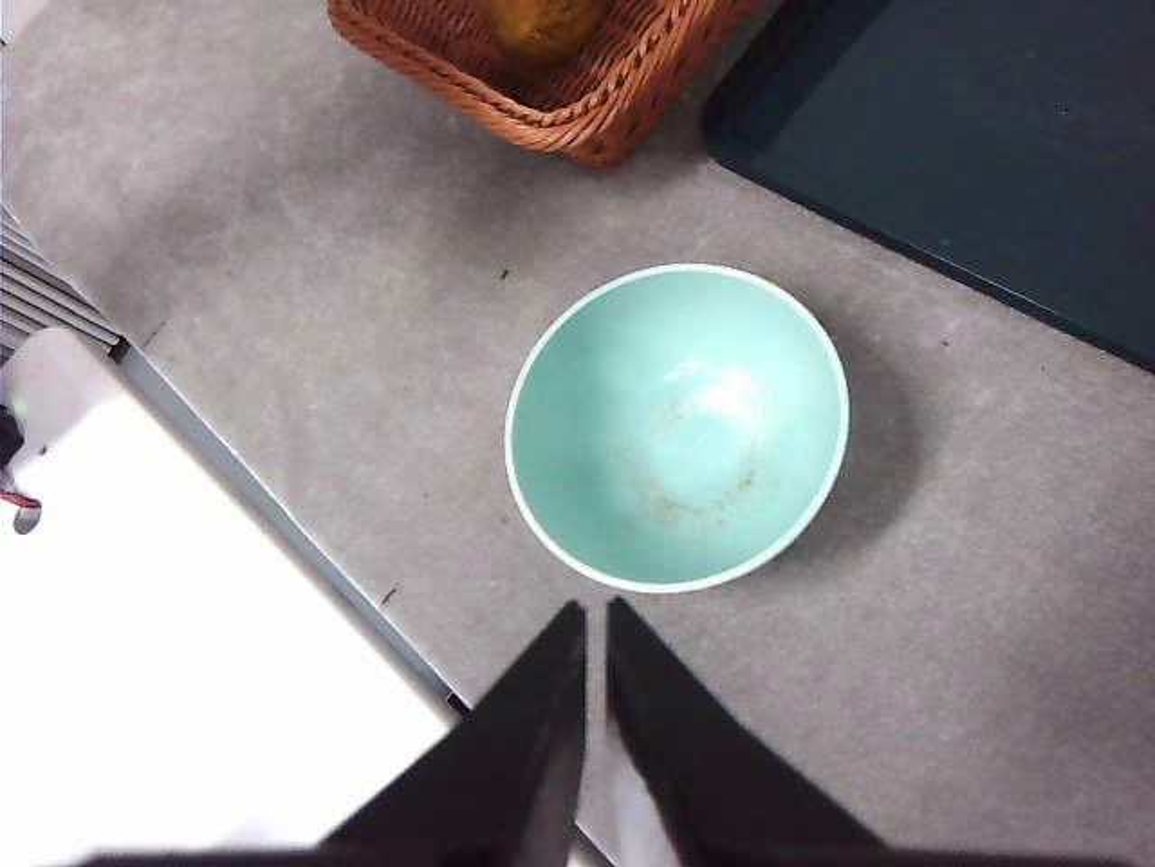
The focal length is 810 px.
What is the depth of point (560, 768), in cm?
9.3
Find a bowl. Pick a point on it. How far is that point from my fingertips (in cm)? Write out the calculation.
Where the fingertips would meet: at (598, 626), depth ≈ 12.3 cm
Bowl: at (677, 425), depth ≈ 33.1 cm
Ahead = object depth - fingertip depth = 33.1 - 12.3 = 20.8 cm
Right of the fingertips ≈ 3.4 cm
Down from the fingertips ≈ -3.2 cm
Straight-line distance = √(ahead² + right² + down²) = √(20.8² + 3.4² + (-3.2)²) = 21.3 cm
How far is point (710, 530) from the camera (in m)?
0.31
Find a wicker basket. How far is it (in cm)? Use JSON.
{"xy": [551, 82], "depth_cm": 40.8}
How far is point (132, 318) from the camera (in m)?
0.46
